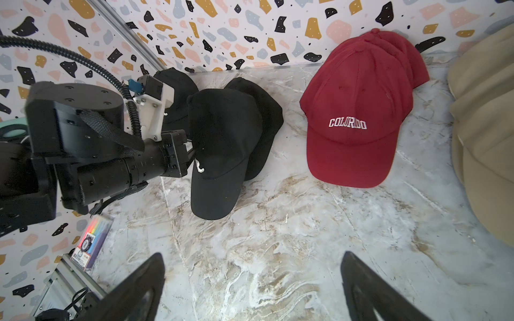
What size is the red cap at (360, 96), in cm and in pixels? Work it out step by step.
Physical size ≈ 31.2 cm
Opposite edges: (324, 181), (389, 31)
Apparent size = √((389 - 324)² + (181 - 31)²) = 163 px
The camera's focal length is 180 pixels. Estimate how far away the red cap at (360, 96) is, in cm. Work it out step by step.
Depth = focal length · physical size / apparent size = 180 · 31.2 / 163 = 34.5 cm
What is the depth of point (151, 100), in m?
0.267
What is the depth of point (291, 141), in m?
0.439
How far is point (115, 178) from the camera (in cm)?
21.5
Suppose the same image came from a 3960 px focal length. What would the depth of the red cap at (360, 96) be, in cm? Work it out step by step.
Depth = focal length · physical size / apparent size = 3960 · 31.2 / 163 = 758.0 cm
